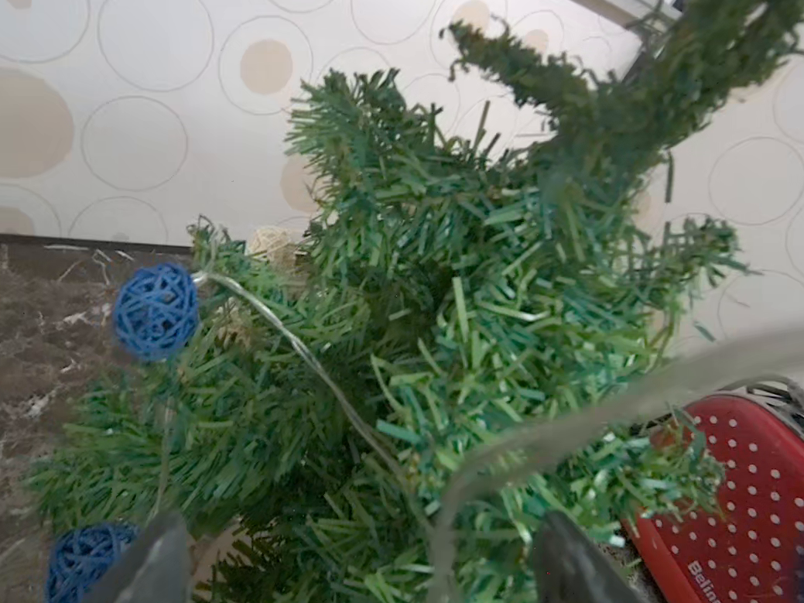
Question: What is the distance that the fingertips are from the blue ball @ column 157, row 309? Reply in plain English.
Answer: 0.094 m in a straight line.

